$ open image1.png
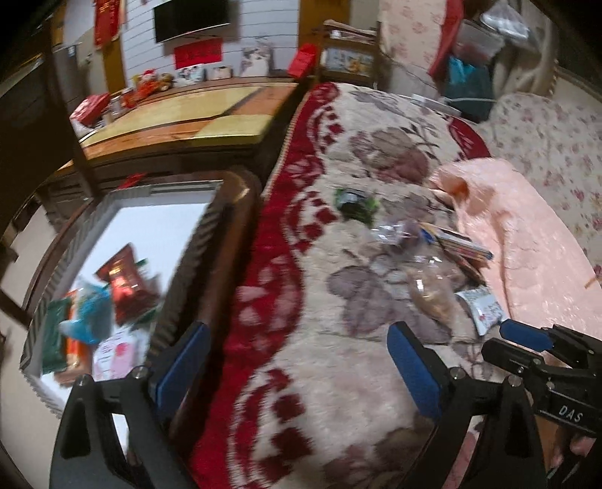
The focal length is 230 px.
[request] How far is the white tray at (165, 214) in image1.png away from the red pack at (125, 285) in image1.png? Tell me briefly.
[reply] roughly 160 mm
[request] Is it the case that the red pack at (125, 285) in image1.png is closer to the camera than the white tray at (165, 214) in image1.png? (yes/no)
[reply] yes
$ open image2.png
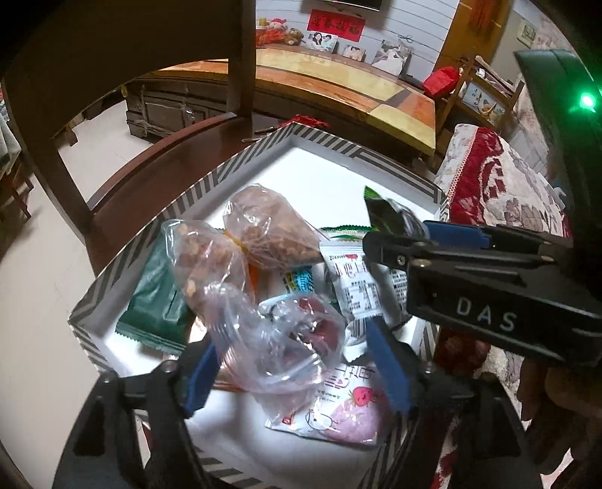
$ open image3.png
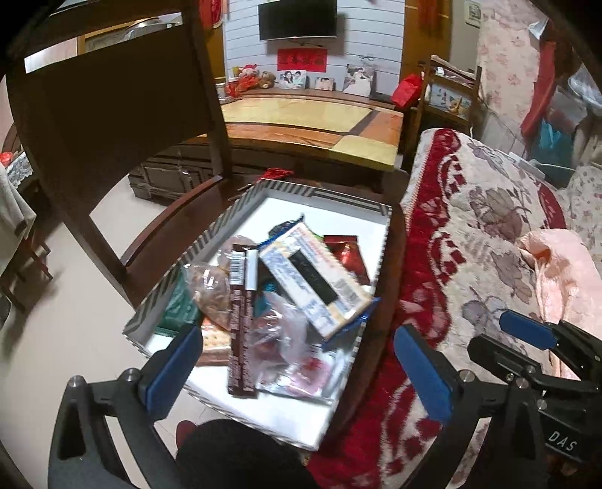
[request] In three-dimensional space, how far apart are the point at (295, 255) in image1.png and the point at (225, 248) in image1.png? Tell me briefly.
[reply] Roughly 81 mm in a straight line.
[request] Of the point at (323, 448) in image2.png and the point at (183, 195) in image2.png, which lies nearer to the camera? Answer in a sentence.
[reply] The nearer one is the point at (323, 448) in image2.png.
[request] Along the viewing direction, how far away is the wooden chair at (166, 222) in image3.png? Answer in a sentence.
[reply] Its depth is about 370 mm.
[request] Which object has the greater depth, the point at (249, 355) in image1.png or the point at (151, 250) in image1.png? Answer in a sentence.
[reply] The more distant is the point at (151, 250) in image1.png.
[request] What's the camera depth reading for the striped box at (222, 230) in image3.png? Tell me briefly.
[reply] Roughly 320 mm from the viewpoint.
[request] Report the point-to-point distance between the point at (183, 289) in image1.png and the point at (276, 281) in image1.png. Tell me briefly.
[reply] About 97 mm, straight-line.
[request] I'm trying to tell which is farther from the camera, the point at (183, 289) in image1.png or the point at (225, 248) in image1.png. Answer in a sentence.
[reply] The more distant is the point at (225, 248) in image1.png.
